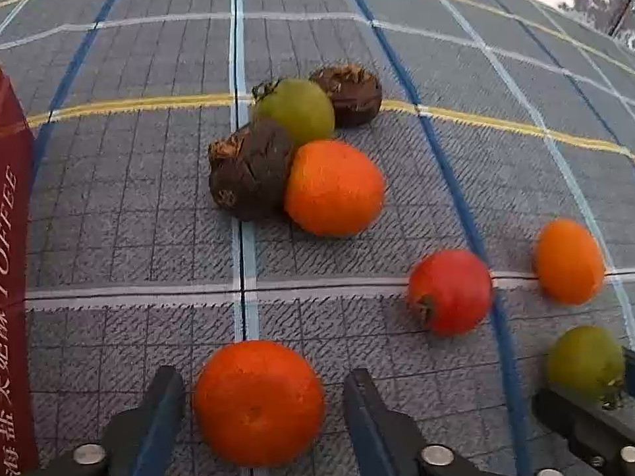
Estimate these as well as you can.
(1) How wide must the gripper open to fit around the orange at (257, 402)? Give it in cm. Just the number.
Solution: 3.8
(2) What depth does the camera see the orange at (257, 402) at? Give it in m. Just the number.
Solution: 0.103
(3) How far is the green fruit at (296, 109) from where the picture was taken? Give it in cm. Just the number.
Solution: 15.6
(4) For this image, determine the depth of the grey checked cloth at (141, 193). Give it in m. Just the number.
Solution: 0.168
